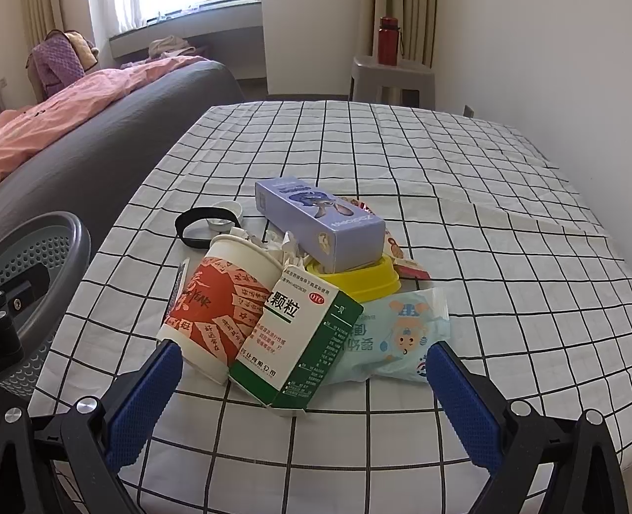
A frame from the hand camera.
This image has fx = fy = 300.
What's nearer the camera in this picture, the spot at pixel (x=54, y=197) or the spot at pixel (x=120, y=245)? The spot at pixel (x=120, y=245)
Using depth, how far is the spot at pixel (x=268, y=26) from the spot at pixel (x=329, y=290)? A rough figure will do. 205 cm
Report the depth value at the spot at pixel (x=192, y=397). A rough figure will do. 18 cm
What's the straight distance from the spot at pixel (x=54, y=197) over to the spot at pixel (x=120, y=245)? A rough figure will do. 33 cm
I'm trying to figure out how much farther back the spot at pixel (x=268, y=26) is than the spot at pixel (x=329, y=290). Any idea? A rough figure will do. 136 cm
